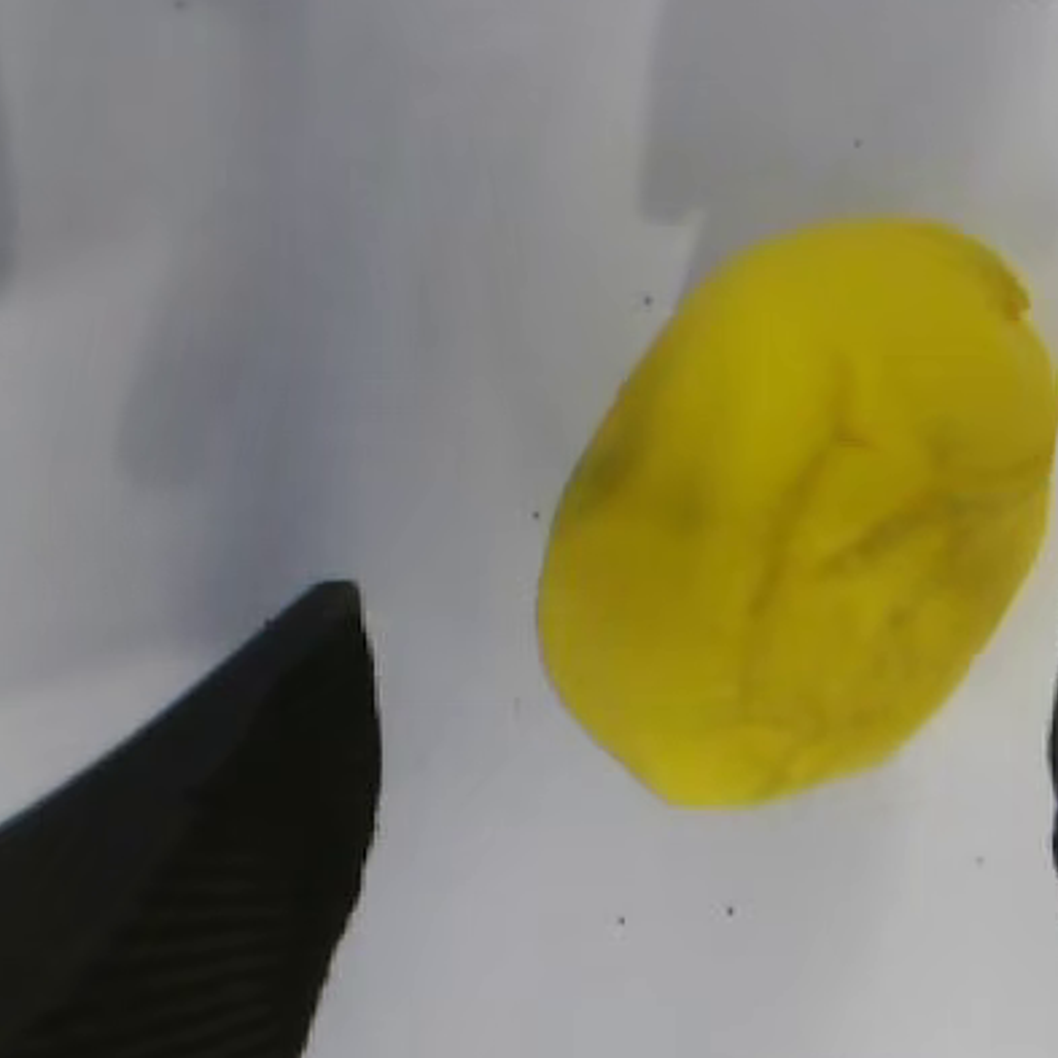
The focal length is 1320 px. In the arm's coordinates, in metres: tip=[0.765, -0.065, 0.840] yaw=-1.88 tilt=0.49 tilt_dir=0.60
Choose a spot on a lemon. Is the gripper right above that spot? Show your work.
Lemon: at (798, 534)
Going straight down, the gripper lands at: (762, 616)
Gap right in the picture ≈ 0.004 m
Gap up in the picture ≈ 0.008 m
Picture right, in the arm's axes = (cos(yaw), sin(yaw)) = (cos(-1.88), sin(-1.88)) = (-0.304, -0.953)
Picture up, in the arm's axes = (-sin(yaw), cos(yaw)) = (0.953, -0.304)
Move = gap right × picture right + gap up × picture up = 0.004 × (-0.304, -0.953) + 0.008 × (0.953, -0.304) = (0.006, -0.006) m
Goal = tip + move = (0.765, -0.065) + (0.006, -0.006) = (0.771, -0.071) m
Length of the move = √(0.006² + (-0.006)²) = 0.008 m
Lined up (within 0.02 m)? 0.008 < 0.02, so yes
